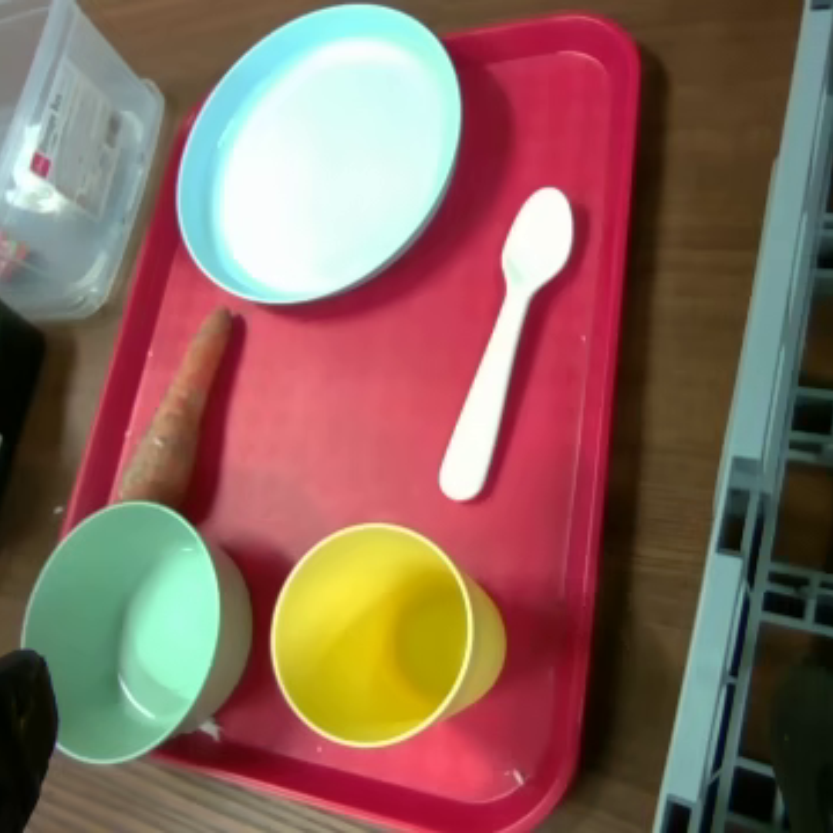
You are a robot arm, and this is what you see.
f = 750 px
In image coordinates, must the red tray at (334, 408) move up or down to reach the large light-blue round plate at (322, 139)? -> up
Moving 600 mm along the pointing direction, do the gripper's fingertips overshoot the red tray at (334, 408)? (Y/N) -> Y
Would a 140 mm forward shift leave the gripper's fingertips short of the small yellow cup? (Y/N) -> Y
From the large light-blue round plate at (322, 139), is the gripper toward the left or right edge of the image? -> right
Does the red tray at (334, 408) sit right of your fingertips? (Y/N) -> N
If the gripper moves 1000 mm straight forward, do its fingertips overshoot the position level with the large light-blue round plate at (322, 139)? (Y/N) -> Y
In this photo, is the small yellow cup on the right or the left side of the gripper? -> left
